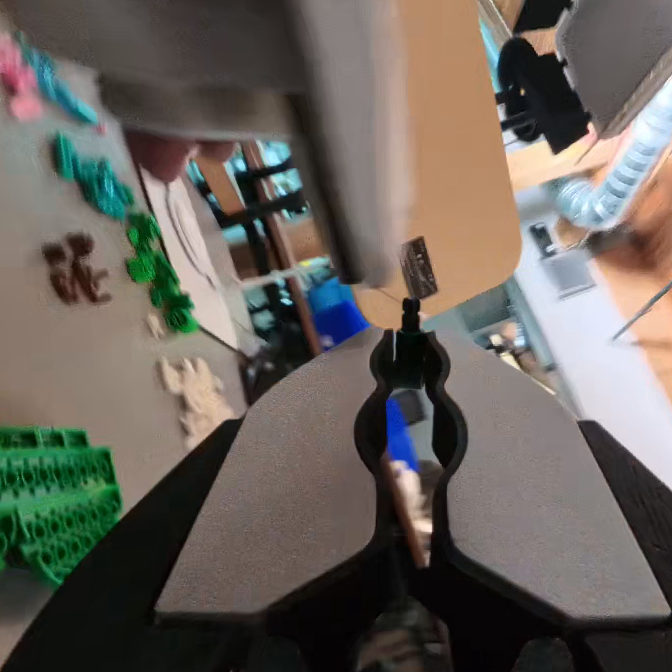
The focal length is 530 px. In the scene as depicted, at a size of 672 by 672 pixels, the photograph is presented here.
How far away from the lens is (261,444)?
3.61 inches

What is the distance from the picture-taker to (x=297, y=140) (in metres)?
0.13

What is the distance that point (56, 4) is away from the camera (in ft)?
0.31

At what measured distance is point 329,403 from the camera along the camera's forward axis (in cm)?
10.0

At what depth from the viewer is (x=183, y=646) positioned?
62 millimetres

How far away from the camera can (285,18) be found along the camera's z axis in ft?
0.30

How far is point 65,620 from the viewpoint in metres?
0.07

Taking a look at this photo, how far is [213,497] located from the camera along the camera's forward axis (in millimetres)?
82
